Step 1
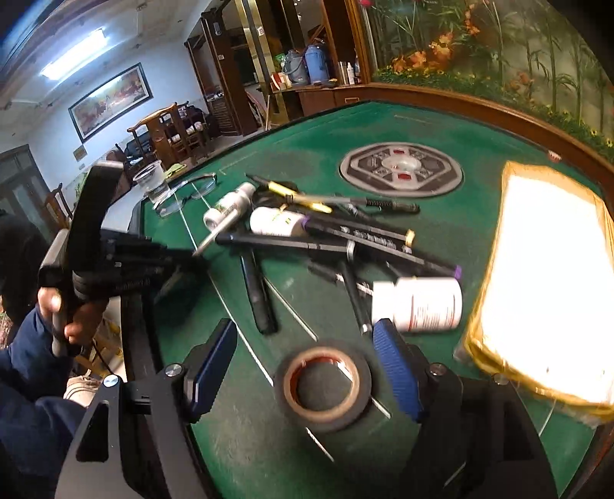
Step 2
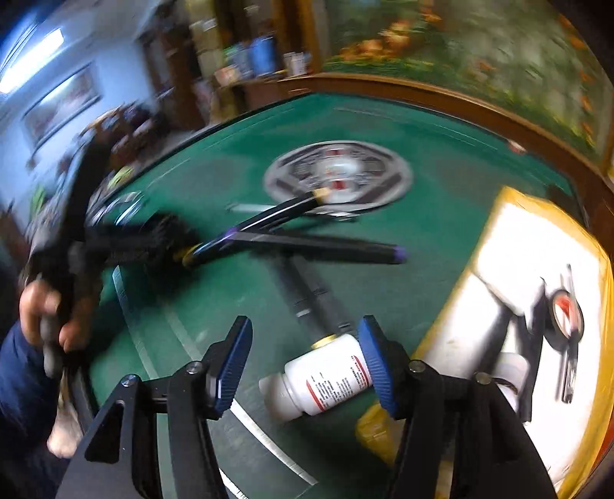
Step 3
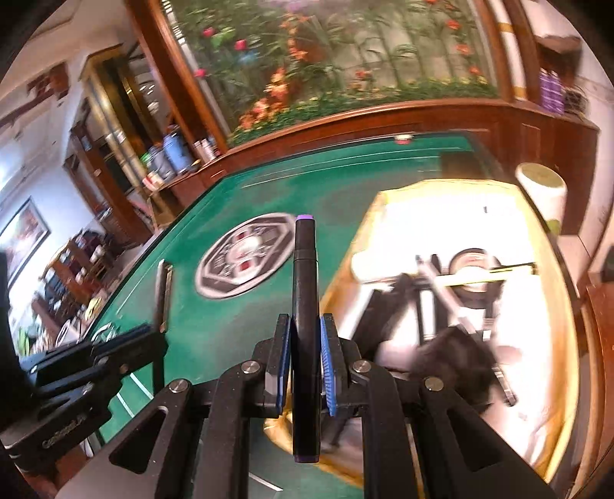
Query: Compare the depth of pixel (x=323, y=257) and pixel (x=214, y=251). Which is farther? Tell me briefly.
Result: Looks like pixel (x=214, y=251).
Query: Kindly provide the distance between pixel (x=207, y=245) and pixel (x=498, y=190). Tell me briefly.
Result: I get 49.1 cm.
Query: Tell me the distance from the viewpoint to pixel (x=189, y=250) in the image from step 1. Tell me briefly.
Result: The camera is 23.8 cm from pixel (x=189, y=250) in the image from step 1.
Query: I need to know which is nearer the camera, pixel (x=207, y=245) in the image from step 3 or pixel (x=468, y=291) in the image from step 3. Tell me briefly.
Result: Looks like pixel (x=468, y=291) in the image from step 3.
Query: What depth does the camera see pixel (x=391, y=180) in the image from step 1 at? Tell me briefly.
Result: Somewhere near 29.0 cm.
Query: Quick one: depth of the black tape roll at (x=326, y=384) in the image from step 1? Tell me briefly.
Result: About 14.1 cm.
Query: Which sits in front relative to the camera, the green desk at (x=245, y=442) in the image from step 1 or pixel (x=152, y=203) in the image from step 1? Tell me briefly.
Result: The green desk at (x=245, y=442) in the image from step 1, by the look of it.
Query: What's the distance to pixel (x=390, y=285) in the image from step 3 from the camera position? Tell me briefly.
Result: Looks like 20.8 cm.
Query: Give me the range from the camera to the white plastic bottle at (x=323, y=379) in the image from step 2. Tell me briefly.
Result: Around 10.9 cm.
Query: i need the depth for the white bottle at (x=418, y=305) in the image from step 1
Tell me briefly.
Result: The depth is 13.3 cm.
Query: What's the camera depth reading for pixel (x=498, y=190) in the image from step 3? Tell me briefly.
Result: Estimated at 20.1 cm.
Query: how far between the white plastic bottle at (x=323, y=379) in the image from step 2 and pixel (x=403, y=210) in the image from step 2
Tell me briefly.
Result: roughly 18.9 cm
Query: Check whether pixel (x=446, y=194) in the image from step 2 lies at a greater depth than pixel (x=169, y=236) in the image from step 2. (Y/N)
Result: Y.
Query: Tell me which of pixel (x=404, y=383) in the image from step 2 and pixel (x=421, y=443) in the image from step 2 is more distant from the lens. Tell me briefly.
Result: That's pixel (x=404, y=383) in the image from step 2.
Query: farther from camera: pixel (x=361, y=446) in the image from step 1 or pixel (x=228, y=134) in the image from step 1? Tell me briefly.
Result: Pixel (x=228, y=134) in the image from step 1.
